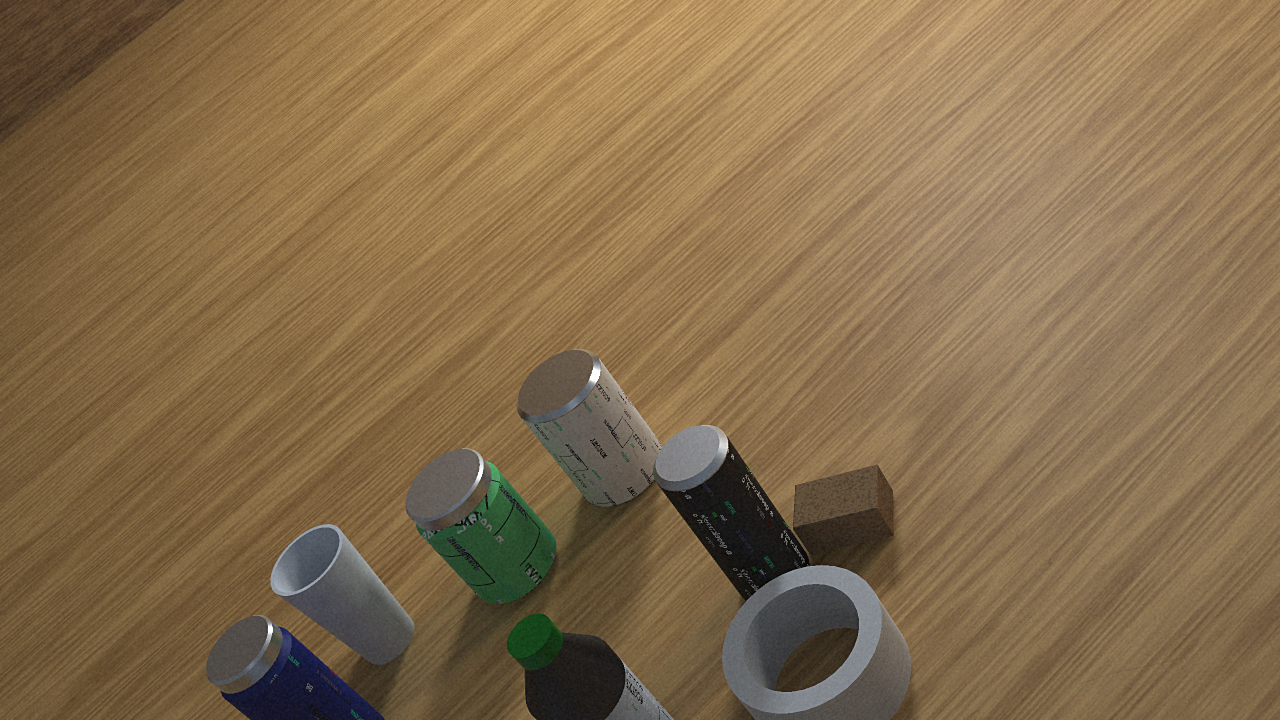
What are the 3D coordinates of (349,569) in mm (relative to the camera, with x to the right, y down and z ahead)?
(-217, 157, 1000)

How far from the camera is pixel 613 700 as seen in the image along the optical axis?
0.780m

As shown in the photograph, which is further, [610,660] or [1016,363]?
[1016,363]

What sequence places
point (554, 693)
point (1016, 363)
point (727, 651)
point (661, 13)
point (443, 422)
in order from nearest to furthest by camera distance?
1. point (554, 693)
2. point (727, 651)
3. point (1016, 363)
4. point (443, 422)
5. point (661, 13)

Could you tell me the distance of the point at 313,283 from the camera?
63.28 inches

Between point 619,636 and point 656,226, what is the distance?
0.490 meters

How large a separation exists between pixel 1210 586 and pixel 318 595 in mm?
608

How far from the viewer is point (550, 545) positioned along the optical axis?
103.1cm

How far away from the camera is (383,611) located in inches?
40.57

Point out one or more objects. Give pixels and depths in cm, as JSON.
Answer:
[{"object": "can", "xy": [727, 508], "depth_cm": 83.5}, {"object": "jar", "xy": [481, 526], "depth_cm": 97.6}]

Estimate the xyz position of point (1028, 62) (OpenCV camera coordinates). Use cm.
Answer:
(34.7, -26.6, 119.5)

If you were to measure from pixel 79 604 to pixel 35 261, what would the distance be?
1.028 m

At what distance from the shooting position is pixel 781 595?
83.7 centimetres

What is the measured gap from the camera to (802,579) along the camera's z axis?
32.89 inches

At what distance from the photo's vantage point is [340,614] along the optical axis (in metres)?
1.006

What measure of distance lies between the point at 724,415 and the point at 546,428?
0.502 feet

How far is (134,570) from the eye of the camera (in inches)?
52.83

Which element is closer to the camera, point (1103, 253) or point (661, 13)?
point (1103, 253)
